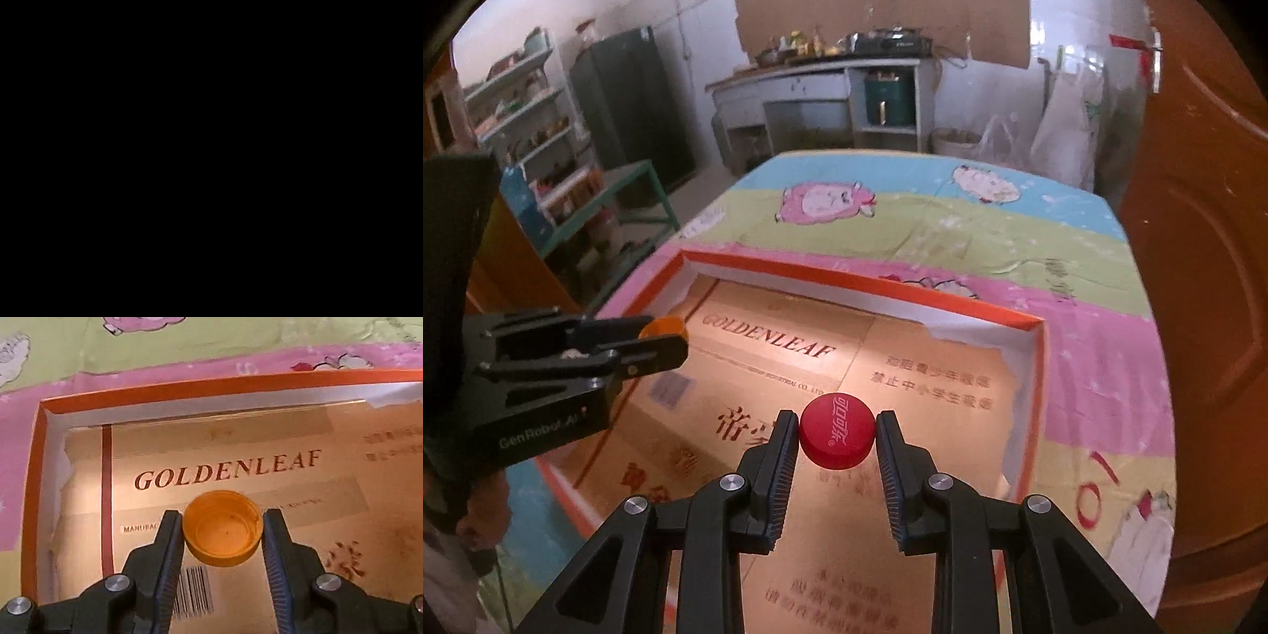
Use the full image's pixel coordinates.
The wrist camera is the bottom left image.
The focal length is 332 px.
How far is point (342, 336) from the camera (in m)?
0.28
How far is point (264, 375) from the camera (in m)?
0.20
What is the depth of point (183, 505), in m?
0.18
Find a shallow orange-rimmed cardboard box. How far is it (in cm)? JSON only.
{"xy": [228, 388], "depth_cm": 19.9}
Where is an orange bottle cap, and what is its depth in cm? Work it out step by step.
Position in the image: (221, 527)
Edge pixels: (222, 489), (222, 567)
Size in pixels = 567 − 489 = 78 px
Actual size ≈ 2.9 cm
Depth = focal length × actual size / size in pixels = 332 × 2.9 / 78 = 12.3 cm
